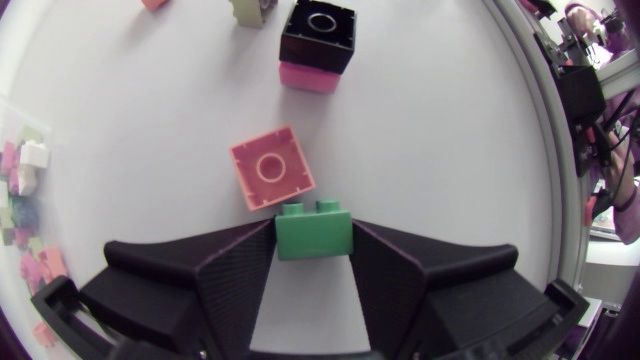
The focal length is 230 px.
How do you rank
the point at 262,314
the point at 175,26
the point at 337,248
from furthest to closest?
the point at 175,26
the point at 262,314
the point at 337,248

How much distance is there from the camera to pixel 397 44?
0.141m

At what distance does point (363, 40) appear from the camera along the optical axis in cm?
13.9

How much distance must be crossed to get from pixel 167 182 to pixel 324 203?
95 millimetres

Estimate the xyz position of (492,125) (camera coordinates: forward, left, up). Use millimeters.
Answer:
(138, -147, 30)

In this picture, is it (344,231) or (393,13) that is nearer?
(344,231)

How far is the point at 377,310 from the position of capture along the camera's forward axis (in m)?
0.063

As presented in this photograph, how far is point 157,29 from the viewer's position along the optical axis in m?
0.132

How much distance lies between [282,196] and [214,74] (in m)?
0.091

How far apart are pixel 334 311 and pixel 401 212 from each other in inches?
2.83

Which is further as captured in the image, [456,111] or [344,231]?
[456,111]

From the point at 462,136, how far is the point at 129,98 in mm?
243

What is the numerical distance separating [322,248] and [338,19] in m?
0.104

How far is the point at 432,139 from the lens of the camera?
13.2 cm

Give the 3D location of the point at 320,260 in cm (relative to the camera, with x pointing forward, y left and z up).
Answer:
(11.8, -0.6, -5.4)

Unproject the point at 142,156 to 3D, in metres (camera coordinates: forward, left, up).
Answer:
(0.119, 0.110, 0.004)

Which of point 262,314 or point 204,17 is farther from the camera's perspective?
point 204,17

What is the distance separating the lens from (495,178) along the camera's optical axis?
0.132m

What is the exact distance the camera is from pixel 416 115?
133 mm

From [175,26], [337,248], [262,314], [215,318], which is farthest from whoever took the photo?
[175,26]

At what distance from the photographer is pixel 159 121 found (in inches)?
4.82

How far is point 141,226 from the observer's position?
4.43 inches

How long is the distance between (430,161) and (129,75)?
228mm
